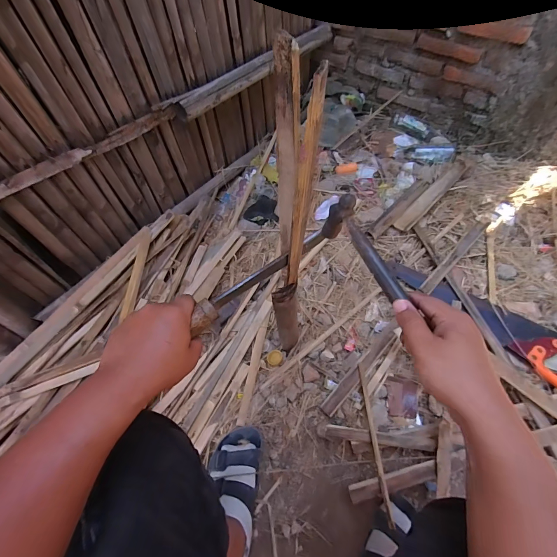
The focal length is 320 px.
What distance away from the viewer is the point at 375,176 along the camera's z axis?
1.166m

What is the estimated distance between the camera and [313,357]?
844 mm

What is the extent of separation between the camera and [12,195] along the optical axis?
69.6 centimetres

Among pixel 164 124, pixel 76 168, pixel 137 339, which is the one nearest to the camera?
pixel 137 339

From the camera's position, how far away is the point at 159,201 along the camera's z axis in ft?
3.318

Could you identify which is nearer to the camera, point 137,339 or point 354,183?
point 137,339

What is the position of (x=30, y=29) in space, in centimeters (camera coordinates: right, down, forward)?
(-46.8, -47.1, 60.6)

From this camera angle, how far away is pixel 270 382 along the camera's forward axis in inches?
31.12

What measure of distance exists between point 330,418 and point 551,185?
1.049 meters

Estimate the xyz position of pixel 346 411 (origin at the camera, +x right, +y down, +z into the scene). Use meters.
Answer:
(0.156, 0.306, 0.740)

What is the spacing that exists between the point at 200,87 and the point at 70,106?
365mm

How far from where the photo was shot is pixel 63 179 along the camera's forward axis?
0.759 meters

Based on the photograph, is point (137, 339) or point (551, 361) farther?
point (551, 361)

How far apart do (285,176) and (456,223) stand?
84.6 cm

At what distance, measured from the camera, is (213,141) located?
3.589ft

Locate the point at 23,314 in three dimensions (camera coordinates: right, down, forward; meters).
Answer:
(-0.642, 0.091, 0.809)

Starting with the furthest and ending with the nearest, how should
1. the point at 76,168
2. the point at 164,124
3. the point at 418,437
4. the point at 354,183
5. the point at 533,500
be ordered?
the point at 354,183 → the point at 164,124 → the point at 76,168 → the point at 418,437 → the point at 533,500

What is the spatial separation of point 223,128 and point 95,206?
50.7cm

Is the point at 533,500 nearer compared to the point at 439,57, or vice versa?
the point at 533,500

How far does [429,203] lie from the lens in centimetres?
101.4

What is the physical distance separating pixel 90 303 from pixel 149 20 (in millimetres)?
706

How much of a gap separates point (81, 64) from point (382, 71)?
42.03 inches

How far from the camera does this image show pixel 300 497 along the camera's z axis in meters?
0.680
